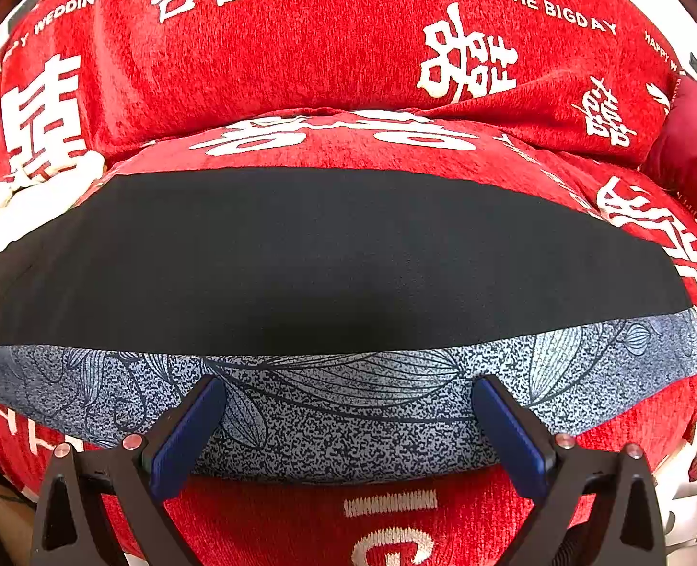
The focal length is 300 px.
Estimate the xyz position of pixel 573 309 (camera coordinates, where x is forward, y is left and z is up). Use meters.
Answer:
(0.126, -0.121, -0.013)

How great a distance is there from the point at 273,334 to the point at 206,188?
12.1 cm

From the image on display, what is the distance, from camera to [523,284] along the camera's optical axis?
0.13 m

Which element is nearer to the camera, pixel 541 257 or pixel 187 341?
pixel 187 341

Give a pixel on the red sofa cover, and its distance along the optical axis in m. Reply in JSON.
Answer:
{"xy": [308, 54], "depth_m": 0.322}

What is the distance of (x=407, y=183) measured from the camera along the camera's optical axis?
17.2 centimetres

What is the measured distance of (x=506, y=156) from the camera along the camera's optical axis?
301 millimetres

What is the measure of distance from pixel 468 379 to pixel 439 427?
0.02m

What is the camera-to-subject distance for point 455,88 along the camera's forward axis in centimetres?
36.2

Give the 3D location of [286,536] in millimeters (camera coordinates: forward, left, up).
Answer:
(86, 25, -103)

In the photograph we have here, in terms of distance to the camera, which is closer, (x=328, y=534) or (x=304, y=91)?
(x=328, y=534)

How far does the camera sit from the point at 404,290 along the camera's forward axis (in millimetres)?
131

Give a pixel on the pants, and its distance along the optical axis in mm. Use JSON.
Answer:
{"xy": [332, 265], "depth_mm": 138}

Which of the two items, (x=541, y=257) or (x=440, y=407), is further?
(x=541, y=257)

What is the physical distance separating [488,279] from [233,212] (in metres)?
0.14

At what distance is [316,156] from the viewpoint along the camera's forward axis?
0.841ft

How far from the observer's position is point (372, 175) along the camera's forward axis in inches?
6.91

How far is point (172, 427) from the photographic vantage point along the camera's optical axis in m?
0.07

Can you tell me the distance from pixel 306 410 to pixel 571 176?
48.1 centimetres
